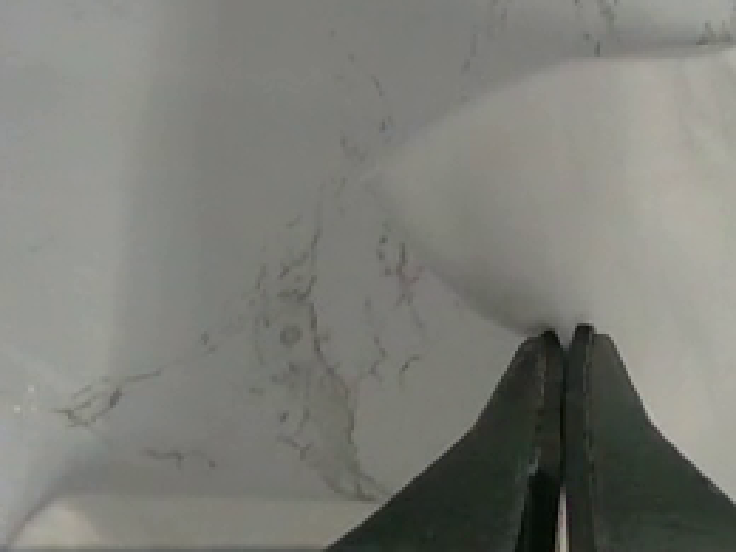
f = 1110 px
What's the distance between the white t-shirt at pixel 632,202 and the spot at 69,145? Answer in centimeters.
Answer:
13.0 centimetres.
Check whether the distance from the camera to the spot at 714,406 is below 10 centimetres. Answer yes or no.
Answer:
No.
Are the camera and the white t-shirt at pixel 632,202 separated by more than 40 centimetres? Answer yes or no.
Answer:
No.
